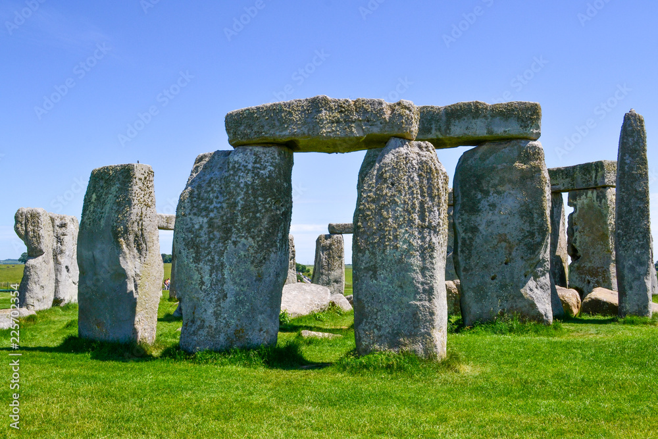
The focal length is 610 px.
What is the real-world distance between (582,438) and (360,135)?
13.8 ft

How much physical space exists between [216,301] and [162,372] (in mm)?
1126

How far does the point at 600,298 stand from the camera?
13234 millimetres

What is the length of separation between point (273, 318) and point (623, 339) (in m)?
5.19

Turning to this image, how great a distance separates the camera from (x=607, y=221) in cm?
1595

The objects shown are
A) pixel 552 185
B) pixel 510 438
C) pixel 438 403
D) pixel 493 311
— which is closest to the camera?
pixel 510 438

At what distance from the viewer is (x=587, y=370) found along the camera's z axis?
22.9 ft

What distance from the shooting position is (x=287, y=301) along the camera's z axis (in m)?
14.1

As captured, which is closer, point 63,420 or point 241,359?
point 63,420

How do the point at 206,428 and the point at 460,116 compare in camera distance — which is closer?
the point at 206,428

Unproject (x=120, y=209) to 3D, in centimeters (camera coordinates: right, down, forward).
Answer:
(-289, -14, 847)

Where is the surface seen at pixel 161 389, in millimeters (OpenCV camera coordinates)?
(-1724, 1748, 6273)

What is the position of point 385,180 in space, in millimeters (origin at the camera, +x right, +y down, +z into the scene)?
(670, -470, 7258)

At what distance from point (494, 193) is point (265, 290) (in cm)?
516

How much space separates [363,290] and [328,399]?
164 cm

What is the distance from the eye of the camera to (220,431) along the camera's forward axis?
5.05 metres

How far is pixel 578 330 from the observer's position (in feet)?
35.2

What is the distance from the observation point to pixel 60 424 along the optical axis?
521cm

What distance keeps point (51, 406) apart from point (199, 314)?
93.6 inches

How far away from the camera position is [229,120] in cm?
811

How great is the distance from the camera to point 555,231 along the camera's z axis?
17016 mm

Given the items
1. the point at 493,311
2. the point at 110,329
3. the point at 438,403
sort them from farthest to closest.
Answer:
the point at 493,311 → the point at 110,329 → the point at 438,403
